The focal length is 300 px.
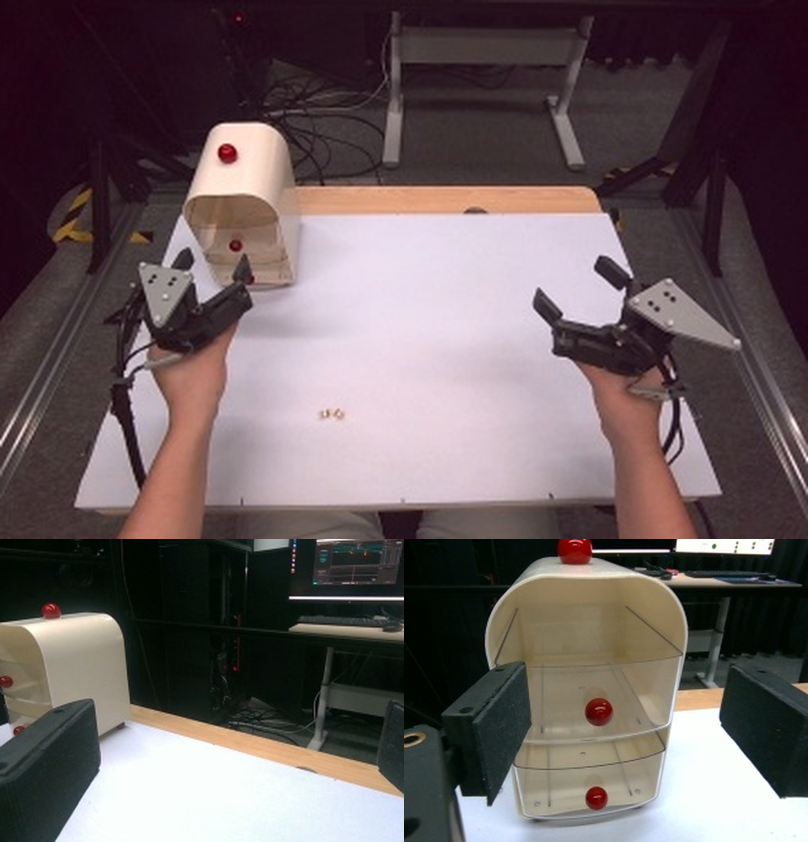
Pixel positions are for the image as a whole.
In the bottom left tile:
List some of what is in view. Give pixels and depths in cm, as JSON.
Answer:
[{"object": "cabinet", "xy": [59, 666], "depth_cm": 41.8}]

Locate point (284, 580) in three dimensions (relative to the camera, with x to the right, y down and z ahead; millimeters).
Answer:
(567, -753, 2019)

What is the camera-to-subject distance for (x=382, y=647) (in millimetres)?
1017

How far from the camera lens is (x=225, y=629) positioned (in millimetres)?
1300

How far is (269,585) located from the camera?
2.088 metres

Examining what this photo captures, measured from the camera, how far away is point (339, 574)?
1490mm

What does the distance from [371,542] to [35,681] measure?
5.196 feet

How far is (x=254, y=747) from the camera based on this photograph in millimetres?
540

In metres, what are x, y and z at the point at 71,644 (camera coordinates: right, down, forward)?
(-0.190, -0.067, 0.434)

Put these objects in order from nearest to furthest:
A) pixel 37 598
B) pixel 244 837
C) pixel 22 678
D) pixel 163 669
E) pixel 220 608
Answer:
pixel 244 837, pixel 22 678, pixel 37 598, pixel 163 669, pixel 220 608

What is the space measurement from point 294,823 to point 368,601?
146.2 cm

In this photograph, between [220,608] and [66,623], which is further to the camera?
[220,608]

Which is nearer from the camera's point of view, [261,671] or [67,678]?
[67,678]

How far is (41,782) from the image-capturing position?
0.202 ft

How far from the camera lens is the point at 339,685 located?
1.701 m

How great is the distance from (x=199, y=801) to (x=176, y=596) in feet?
4.940

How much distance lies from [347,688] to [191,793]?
154.0 cm

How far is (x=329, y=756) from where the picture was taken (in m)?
0.508
